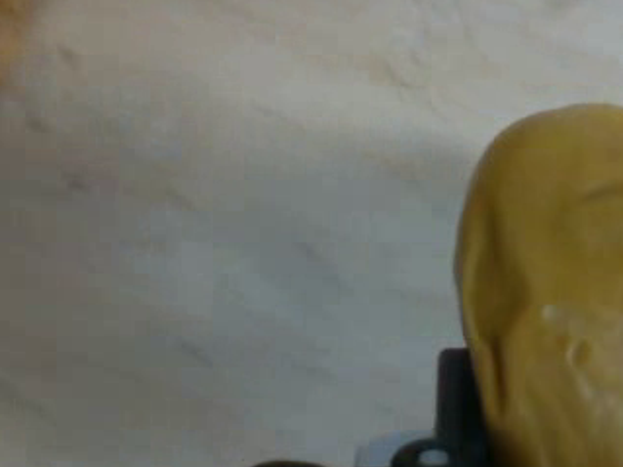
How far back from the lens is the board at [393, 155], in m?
About 0.277 m.
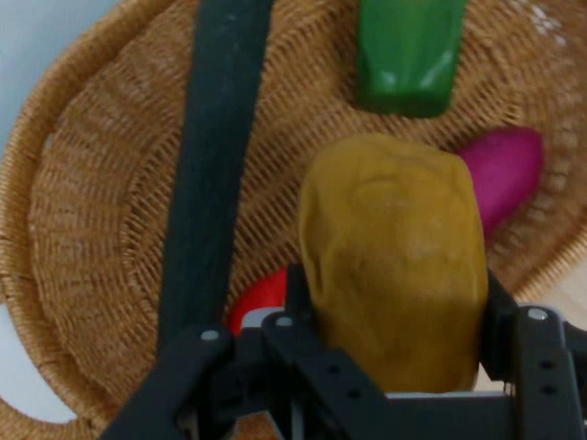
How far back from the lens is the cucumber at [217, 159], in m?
About 0.312 m.
